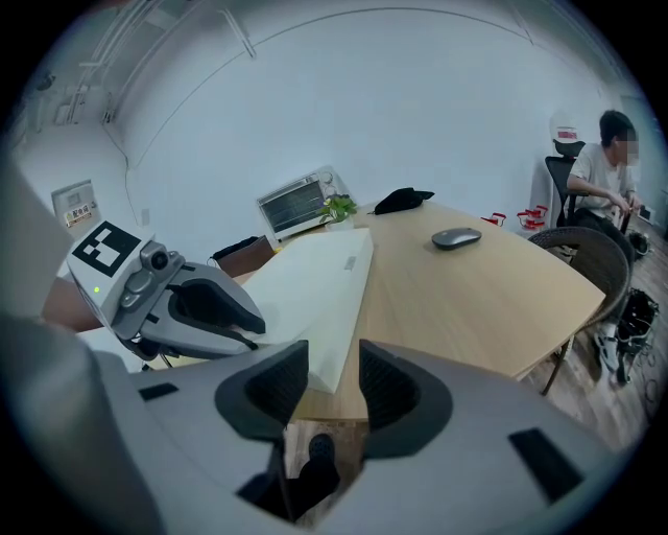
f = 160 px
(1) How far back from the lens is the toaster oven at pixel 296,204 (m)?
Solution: 0.735m.
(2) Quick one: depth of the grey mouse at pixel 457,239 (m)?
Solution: 0.251m.
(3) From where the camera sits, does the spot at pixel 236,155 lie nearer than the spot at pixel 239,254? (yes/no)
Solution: No.
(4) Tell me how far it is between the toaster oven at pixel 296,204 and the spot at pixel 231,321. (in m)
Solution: 0.693m.
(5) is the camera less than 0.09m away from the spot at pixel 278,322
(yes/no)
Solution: No.
